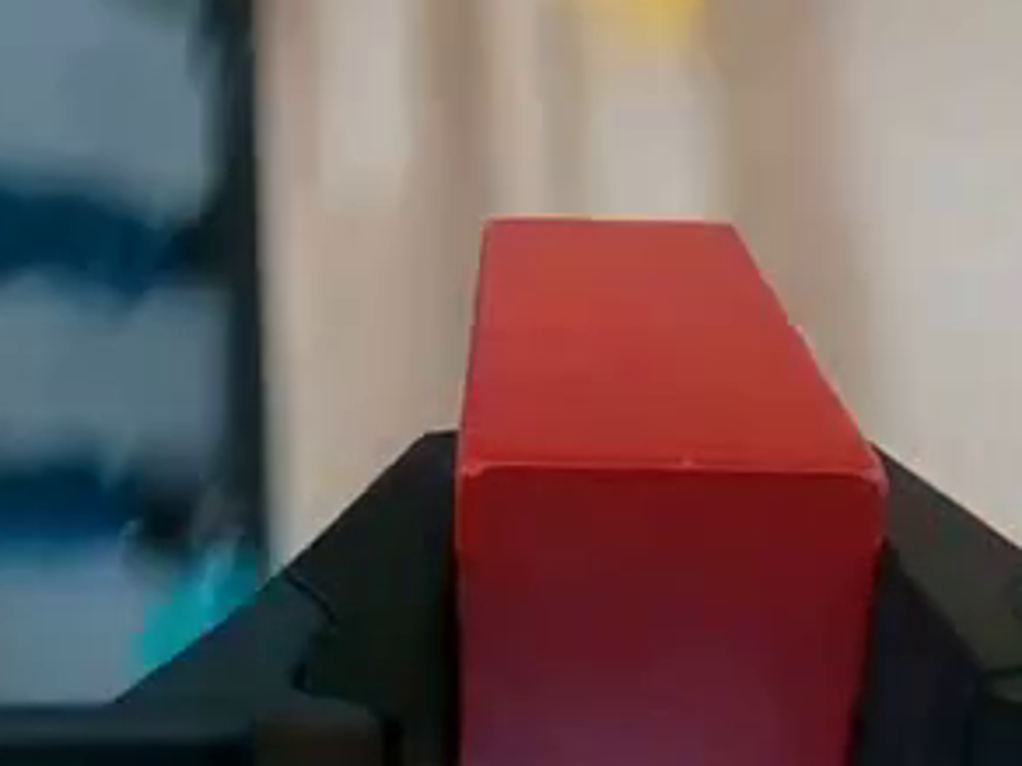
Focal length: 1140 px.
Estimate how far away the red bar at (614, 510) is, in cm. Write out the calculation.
Physical size ≈ 2.9 cm
Endpoints: (455, 508), (882, 516)
Size in pixels = √((882 − 455)² + (516 − 508)²) = 427 px
Distance from the camera = focal length × physical size / size in pixels = 1140 × 2.9 / 427 = 7.7 cm
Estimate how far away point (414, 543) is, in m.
0.080
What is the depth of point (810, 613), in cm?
7.9
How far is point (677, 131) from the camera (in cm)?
31.7
